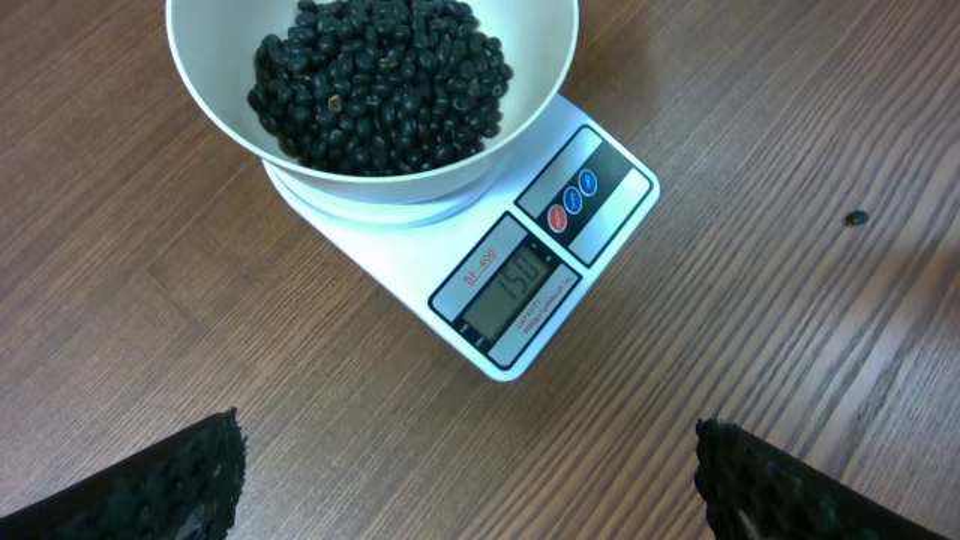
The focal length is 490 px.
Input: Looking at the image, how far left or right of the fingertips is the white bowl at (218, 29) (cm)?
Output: Left by 11.7 centimeters
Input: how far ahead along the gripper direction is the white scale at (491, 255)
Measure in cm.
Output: Approximately 16.8 centimeters
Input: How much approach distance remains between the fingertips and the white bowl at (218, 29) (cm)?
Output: Approximately 17.0 centimeters
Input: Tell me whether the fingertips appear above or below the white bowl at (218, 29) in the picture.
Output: Below
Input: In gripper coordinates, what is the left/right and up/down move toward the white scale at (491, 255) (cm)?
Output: Right by 0.6 centimeters and down by 3.6 centimeters
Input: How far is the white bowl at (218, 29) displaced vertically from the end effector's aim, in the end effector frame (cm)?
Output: Up by 7.5 centimeters
